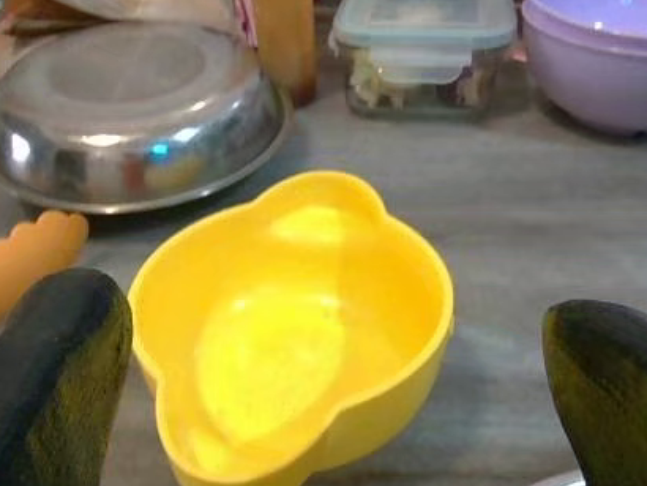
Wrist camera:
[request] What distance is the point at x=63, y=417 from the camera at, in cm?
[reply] 7.0 cm, roughly.
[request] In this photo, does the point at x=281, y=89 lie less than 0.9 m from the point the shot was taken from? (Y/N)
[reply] Y
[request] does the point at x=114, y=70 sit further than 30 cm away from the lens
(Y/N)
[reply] Y
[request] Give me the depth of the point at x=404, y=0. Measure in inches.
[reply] Around 16.8 in.
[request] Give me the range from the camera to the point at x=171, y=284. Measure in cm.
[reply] That's 23.0 cm.
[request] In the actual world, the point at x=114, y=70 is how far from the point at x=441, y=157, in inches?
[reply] Just about 7.6 in.
